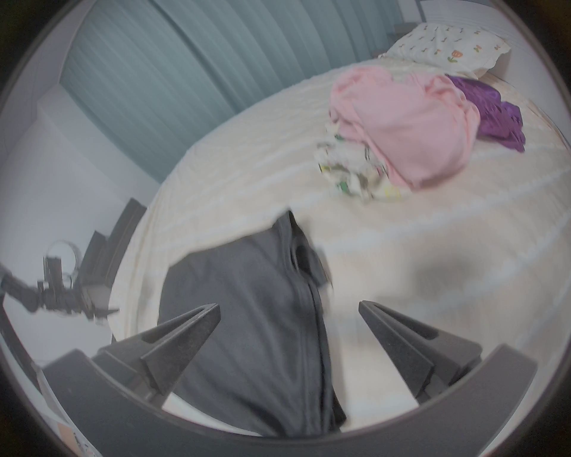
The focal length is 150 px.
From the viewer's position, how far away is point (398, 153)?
12.4 cm

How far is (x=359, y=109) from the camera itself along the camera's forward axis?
0.502 feet

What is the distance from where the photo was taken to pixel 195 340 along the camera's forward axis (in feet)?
0.200

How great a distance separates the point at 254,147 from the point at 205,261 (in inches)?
13.42

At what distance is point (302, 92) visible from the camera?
55.0cm

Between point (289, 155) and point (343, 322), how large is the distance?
0.293 metres

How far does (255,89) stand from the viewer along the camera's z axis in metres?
1.009

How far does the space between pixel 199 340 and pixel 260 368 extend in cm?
9.5

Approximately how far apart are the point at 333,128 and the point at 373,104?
0.117m

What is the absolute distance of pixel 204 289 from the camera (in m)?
0.194

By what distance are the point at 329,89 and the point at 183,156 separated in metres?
1.844

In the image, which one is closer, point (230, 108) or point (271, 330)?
point (271, 330)

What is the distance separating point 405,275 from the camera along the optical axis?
115mm

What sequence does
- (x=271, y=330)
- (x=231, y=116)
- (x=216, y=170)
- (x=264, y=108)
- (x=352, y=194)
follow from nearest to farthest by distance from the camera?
(x=271, y=330) < (x=352, y=194) < (x=216, y=170) < (x=264, y=108) < (x=231, y=116)

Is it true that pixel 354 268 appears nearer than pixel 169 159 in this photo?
Yes

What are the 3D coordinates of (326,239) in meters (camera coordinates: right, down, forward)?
(0.046, 0.012, 0.170)

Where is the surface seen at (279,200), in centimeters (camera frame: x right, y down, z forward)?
(-0.9, -4.4, 23.9)

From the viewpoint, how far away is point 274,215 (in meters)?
0.227

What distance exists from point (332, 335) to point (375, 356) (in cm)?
4.3

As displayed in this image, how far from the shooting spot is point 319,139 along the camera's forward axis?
0.910 feet

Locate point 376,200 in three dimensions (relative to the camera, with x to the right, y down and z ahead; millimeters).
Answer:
(107, -33, 163)

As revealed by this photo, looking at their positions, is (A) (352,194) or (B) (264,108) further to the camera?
(B) (264,108)

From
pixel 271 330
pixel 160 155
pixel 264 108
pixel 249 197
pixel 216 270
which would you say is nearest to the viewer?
pixel 271 330
